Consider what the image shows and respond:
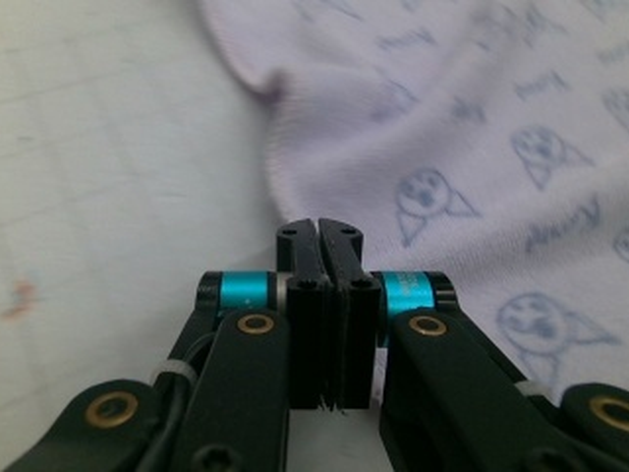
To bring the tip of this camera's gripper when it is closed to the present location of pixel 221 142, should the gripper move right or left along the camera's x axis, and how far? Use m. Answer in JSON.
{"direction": "left", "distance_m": 0.030}

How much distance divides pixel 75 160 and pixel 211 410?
0.104 metres

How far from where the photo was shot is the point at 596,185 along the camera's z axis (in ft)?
0.526

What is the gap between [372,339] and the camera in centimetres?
7.9

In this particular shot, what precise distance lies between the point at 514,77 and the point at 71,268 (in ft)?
0.608

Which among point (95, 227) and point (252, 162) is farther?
point (252, 162)

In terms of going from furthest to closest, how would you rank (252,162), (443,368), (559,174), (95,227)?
(559,174) > (252,162) > (95,227) > (443,368)

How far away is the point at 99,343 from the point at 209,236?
0.040m

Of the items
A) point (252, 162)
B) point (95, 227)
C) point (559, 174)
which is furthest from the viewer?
point (559, 174)

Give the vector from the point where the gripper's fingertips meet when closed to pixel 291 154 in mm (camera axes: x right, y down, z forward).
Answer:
(-6, -32, 14)

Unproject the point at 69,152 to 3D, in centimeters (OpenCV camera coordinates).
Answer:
(-7.6, -2.6, 12.6)

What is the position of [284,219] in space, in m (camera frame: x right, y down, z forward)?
(-0.009, -0.005, 0.125)

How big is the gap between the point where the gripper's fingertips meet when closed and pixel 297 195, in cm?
1.9

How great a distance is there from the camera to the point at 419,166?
0.494 feet

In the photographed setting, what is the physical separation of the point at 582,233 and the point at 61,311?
161mm

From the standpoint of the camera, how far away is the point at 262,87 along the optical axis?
6.09 inches

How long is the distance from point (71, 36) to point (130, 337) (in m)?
0.121

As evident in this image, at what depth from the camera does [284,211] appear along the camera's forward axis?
122 millimetres

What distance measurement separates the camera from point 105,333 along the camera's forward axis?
10.1 cm

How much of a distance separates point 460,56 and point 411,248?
0.372 feet

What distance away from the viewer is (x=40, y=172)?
0.120 m

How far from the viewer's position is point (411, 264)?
0.112 m

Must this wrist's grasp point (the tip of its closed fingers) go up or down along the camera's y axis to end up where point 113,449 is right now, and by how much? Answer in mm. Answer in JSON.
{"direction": "down", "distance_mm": 18}

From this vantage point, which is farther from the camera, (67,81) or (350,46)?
(350,46)

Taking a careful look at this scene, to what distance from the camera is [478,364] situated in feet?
0.213

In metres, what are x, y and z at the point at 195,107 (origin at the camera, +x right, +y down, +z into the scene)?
(-0.042, -0.045, 0.146)
